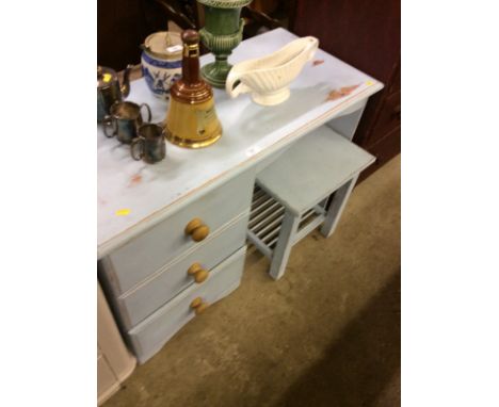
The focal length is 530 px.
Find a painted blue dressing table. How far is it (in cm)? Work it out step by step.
Position in the image: (206, 195)
Opposite edges: (113, 307), (327, 54)
Span in pixels = √((327 − 113)² + (307 − 54)²) = 331 px
Real span ≈ 68.7 cm
Distance = focal length × real span / span in pixels = 530 × 68.7 / 331 = 110.0 cm
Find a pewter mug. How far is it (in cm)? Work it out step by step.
Position in the image: (125, 120)
Opposite edges: (107, 135), (146, 103)
Span in pixels = √((146 − 107)² + (135 − 103)²) = 50 px
Real span ≈ 9.7 cm
Distance = focal length × real span / span in pixels = 530 × 9.7 / 50 = 102.8 cm
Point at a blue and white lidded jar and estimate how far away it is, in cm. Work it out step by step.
Position in the image: (162, 62)
Opposite edges: (159, 97), (164, 31)
Span in pixels = √((164 − 159)² + (97 − 31)²) = 66 px
Real span ≈ 13.6 cm
Distance = focal length × real span / span in pixels = 530 × 13.6 / 66 = 109.2 cm
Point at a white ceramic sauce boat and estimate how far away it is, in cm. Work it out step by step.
Position in the image: (271, 72)
Opposite edges: (230, 96), (318, 45)
Span in pixels = √((318 − 230)² + (96 − 45)²) = 102 px
Real span ≈ 21.7 cm
Distance = focal length × real span / span in pixels = 530 × 21.7 / 102 = 112.8 cm
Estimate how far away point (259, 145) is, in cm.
107.4
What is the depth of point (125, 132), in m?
1.005
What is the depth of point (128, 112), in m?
1.016
